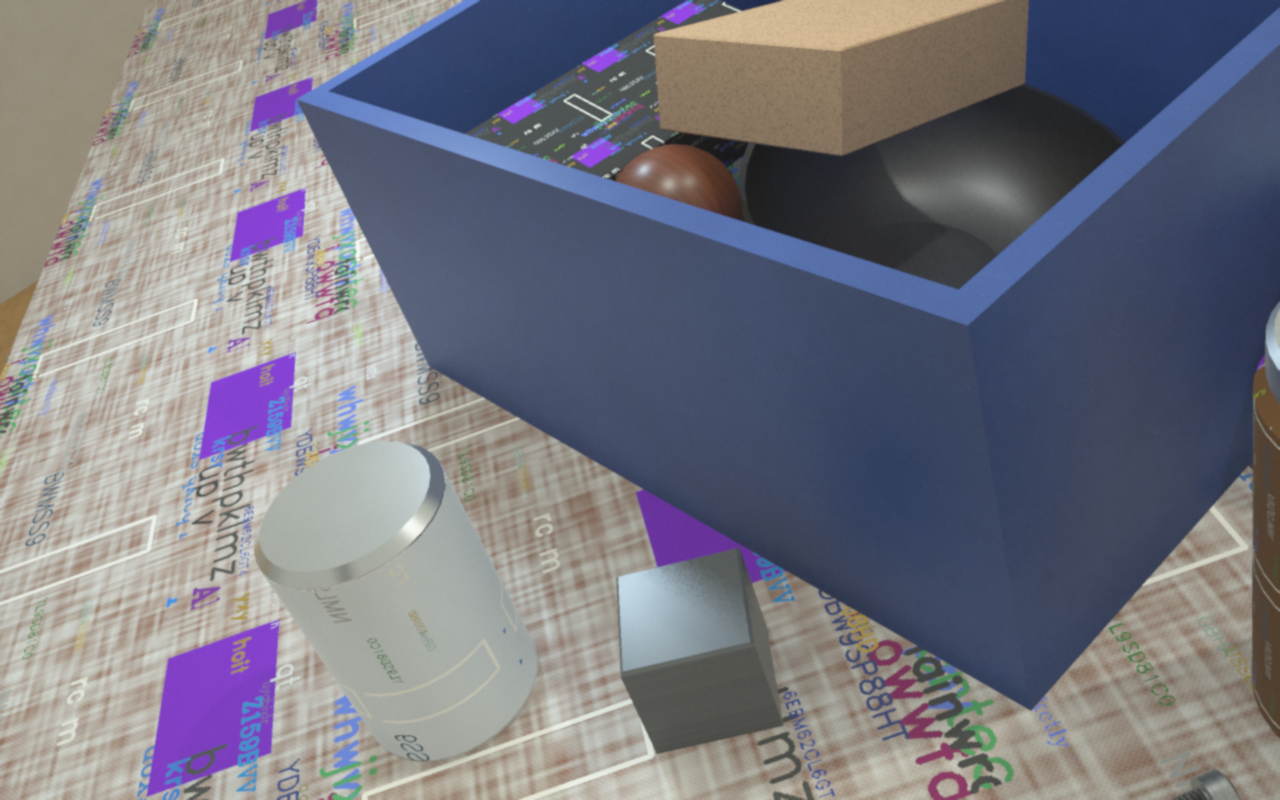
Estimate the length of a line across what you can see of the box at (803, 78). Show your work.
Physical size ≈ 16.9 cm
Edges: (657, 78), (1024, 78)
Size in the image = 1024 − 657 = 367 px
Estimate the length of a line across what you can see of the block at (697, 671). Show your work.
Physical size ≈ 6.6 cm
Edges: (674, 563), (713, 741)
Size in the image = √((713 − 674)² + (741 − 563)²) = 182 px
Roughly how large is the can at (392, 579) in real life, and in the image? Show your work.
Physical size ≈ 12.5 cm
Edges: (315, 464), (495, 734)
Size in the image = √((495 − 315)² + (734 − 464)²) = 324 px
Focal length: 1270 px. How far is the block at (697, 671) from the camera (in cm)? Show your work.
Distance = focal length × physical size / size in the image = 1270 × 6.6 / 182 = 46.1 cm
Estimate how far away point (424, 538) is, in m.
0.44
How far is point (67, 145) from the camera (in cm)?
322.8
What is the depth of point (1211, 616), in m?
0.45
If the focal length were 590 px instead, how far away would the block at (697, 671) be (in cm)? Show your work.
Distance = focal length × physical size / size in the image = 590 × 6.6 / 182 = 21.4 cm
